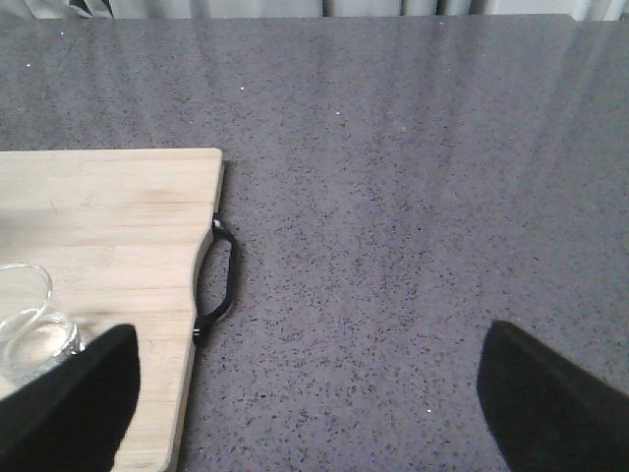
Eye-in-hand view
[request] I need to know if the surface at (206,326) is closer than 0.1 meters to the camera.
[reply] no
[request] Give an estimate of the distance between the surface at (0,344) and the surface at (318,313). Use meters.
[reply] Looks like 0.197 meters.
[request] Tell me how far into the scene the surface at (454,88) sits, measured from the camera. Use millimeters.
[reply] It's 549 millimeters away.
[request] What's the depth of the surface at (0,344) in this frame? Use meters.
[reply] Its depth is about 0.293 meters.
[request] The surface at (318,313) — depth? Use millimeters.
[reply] That's 334 millimeters.
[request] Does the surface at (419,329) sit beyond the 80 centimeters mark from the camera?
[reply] no
